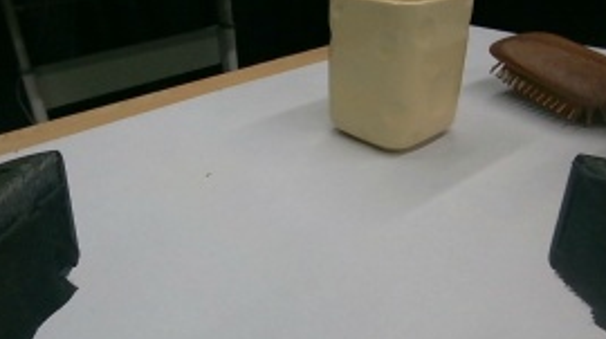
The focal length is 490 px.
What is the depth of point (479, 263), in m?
0.26
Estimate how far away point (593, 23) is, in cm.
92.7
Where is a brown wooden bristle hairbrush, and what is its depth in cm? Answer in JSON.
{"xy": [562, 75], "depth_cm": 39.4}
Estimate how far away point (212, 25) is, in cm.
200.2
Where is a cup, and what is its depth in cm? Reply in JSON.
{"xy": [400, 19], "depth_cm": 31.3}
